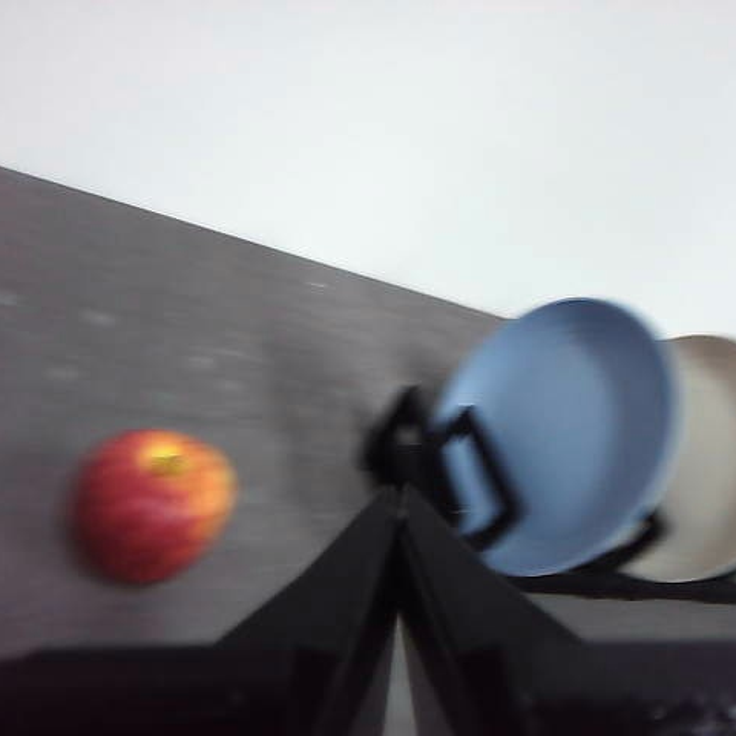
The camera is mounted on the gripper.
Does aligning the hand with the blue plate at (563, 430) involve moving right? Yes.
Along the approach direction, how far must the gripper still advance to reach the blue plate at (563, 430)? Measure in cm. About 35.4 cm, forward only.
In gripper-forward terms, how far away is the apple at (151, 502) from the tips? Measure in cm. That'd be 20.0 cm.
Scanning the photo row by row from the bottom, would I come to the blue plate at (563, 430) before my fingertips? No.
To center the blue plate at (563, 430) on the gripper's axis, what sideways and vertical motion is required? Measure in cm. The gripper should go 12.0 cm to the right and 14.8 cm down.
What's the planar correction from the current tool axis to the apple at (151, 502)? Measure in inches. Aligning the claw with the apple at (151, 502) in the gripper's frame takes 4.9 in to the left and 4.5 in down.
